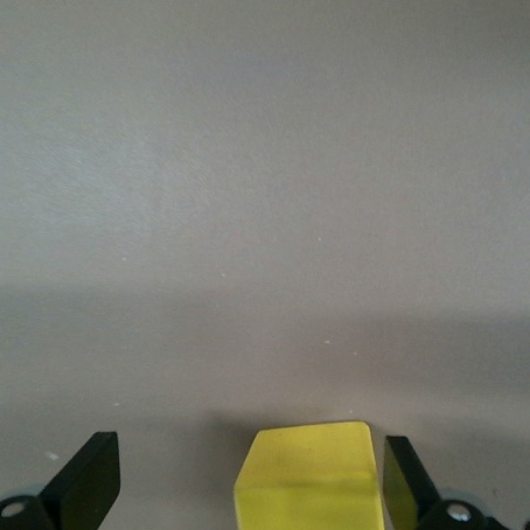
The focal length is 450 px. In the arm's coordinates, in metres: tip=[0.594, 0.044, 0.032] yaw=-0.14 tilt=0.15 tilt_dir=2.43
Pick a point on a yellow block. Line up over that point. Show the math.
Yellow block: pixel (313, 485)
Spot straight below the gripper: (270, 414)
Error right in the picture ≈ 0.022 m
Error up in the picture ≈ -0.005 m
Picture right, in the arm's axes = (cos(yaw), sin(yaw)) = (cos(-0.14), sin(-0.14)) = (0.990, -0.140)
Picture up, in the arm's axes = (-sin(yaw), cos(yaw)) = (0.140, 0.990)
Move = error right · picture right + error up · picture up = 0.022 · (0.990, -0.140) + (-0.005) · (0.140, 0.990) = (0.021, -0.008) m
Goal = tip + move = (0.594, 0.044) + (0.021, -0.008) = (0.615, 0.036) m
Distance to move = √(0.021² + (-0.008)²) = 0.022 m
Lined up before the move (within 0.02 m)? 0.022 ≥ 0.02, so no
